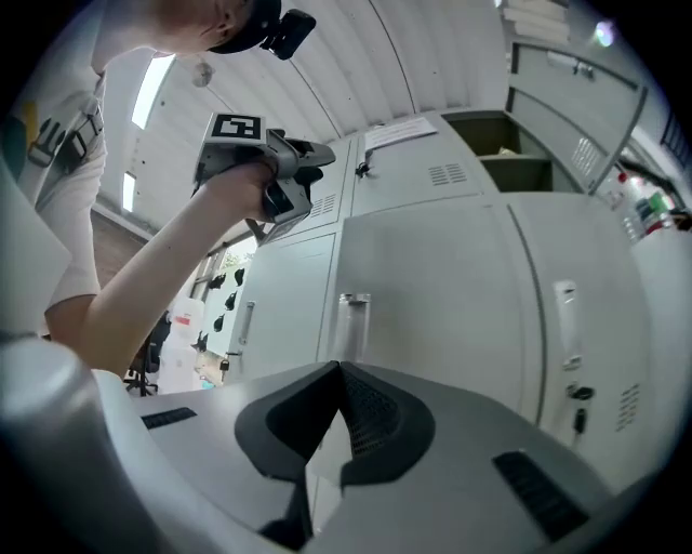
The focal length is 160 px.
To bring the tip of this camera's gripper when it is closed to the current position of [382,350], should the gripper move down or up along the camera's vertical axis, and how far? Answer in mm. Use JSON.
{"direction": "down", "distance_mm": 44}

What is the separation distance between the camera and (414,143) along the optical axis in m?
0.33

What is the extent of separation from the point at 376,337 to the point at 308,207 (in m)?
0.19

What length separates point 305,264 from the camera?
1.130 ft

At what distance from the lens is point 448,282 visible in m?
0.20

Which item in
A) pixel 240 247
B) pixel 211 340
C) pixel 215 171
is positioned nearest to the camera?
pixel 215 171

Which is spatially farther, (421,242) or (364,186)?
(364,186)

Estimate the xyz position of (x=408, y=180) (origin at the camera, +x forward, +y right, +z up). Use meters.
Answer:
(0.301, 0.141, 0.215)

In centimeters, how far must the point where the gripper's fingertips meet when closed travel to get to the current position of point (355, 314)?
14.9

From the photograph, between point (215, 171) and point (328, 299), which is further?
point (328, 299)

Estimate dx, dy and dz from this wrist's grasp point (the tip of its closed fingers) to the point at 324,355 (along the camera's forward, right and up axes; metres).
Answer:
(0.145, -0.021, -0.068)

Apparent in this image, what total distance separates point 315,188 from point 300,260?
0.25 m

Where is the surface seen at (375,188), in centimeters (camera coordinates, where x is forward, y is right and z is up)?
(33.3, 7.5, 20.7)

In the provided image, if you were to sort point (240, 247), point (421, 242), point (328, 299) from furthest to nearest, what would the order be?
point (240, 247)
point (328, 299)
point (421, 242)

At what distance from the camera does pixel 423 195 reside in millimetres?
271

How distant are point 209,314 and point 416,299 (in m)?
2.69

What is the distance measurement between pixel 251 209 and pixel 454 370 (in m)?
0.30

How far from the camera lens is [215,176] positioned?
0.12m

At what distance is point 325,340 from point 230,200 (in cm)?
23.3

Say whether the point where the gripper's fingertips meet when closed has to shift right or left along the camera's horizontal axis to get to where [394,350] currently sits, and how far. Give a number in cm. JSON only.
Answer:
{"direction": "right", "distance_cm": 7.9}

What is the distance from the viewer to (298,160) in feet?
0.48

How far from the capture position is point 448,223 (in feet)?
0.76

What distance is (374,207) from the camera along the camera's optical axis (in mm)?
314

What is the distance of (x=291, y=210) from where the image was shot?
15.1 centimetres

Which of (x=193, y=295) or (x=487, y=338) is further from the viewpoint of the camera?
(x=193, y=295)

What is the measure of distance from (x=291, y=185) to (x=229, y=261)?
268.5 centimetres

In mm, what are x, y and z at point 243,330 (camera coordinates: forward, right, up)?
(366, -248, -124)
